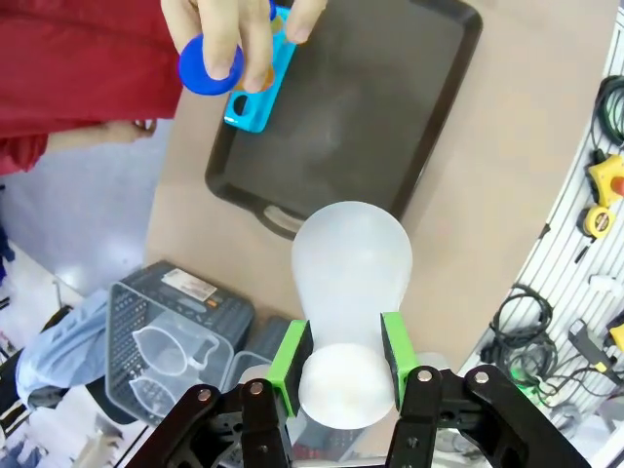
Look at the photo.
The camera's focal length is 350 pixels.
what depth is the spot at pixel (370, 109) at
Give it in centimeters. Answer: 45.8 cm
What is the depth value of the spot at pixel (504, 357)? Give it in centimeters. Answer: 65.4 cm
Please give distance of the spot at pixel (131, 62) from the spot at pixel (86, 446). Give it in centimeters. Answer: 308.4 cm
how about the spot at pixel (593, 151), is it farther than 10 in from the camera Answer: yes
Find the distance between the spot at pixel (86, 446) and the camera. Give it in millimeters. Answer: 2153 mm
